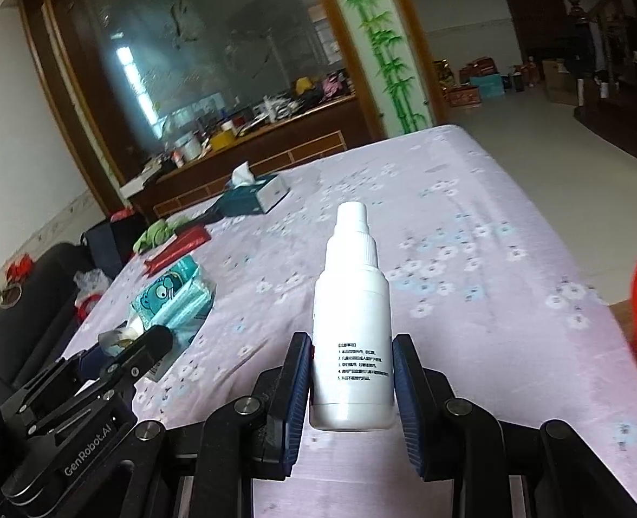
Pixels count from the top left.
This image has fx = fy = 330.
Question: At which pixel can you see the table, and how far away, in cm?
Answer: column 463, row 261, 32.9 cm

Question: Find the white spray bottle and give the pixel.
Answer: column 351, row 316

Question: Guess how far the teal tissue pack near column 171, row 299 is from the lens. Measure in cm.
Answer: ~18.9 cm

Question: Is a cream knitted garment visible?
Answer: no

